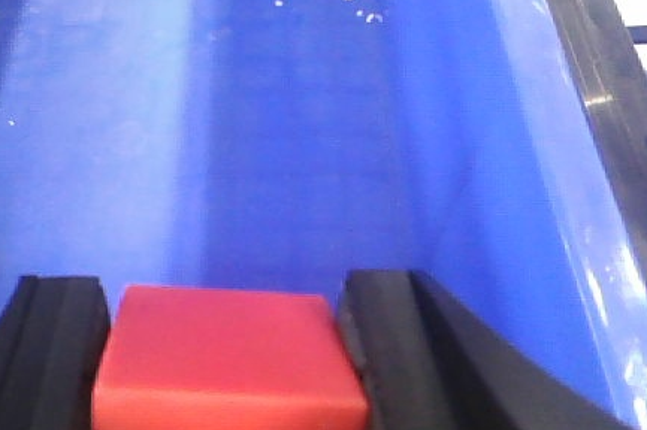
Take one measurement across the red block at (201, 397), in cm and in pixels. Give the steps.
Actual size: about 3.2 cm
Edges: (94, 397), (363, 397)
Apparent size = 363 - 94 = 269 px
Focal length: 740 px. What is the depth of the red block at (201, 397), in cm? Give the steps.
Distance = focal length * actual size / apparent size = 740 * 3.2 / 269 = 8.8 cm
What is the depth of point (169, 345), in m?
0.098
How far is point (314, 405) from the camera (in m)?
0.088
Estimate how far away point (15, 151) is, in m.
0.442
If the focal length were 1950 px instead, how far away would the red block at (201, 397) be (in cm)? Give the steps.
Distance = focal length * actual size / apparent size = 1950 * 3.2 / 269 = 23.2 cm
